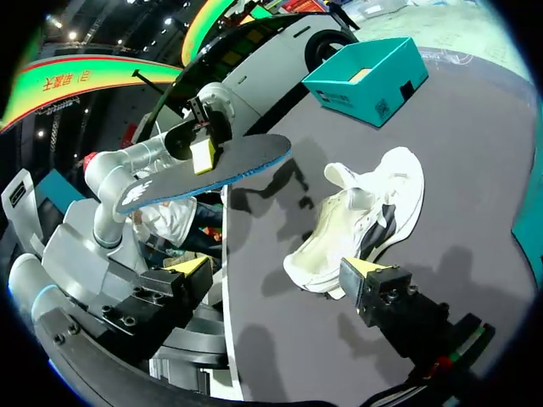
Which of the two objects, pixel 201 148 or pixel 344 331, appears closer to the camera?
pixel 201 148

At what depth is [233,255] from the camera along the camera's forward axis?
1.848ft

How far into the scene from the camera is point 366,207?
19.8 cm

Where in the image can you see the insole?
[212,174]

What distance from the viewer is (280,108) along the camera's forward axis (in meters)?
2.438

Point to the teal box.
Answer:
(370,73)

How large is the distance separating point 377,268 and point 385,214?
17.1 centimetres

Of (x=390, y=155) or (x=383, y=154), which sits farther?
(x=383, y=154)

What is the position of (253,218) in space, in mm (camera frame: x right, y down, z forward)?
(-73, 78, 595)

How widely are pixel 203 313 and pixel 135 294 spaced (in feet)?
2.595

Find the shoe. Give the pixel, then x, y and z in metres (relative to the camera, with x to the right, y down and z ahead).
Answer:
(361, 212), at (0.108, 0.022, 0.206)

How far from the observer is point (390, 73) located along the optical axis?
298mm

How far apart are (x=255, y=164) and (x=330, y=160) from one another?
34.7cm

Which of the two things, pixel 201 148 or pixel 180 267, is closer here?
pixel 180 267

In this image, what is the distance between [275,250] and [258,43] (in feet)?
8.992

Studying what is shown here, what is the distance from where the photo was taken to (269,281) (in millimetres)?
393

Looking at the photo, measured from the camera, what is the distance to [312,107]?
73.8 centimetres

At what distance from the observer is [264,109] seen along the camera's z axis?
2.407m

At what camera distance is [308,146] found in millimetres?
587

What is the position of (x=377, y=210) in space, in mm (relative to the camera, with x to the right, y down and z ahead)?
(132, 20, 204)
